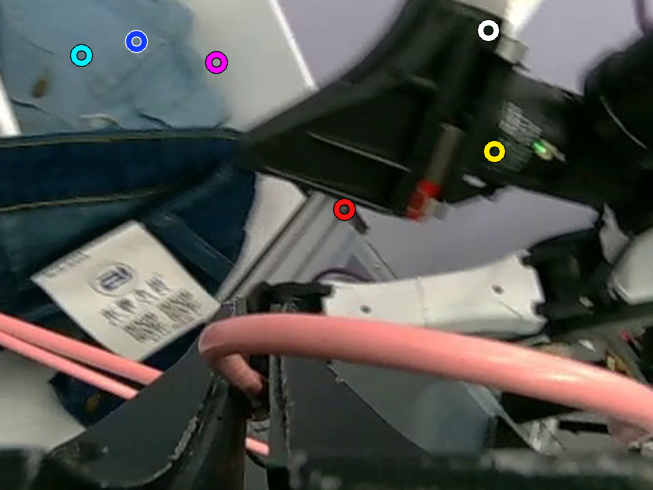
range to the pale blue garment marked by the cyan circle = 23.7 inches
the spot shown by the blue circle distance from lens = 25.9 inches
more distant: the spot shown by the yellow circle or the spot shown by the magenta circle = the spot shown by the magenta circle
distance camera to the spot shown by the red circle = 37.9 inches
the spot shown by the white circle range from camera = 11.9 inches
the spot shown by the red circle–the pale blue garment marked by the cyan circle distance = 17.8 inches
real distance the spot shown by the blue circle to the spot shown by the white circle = 17.7 inches
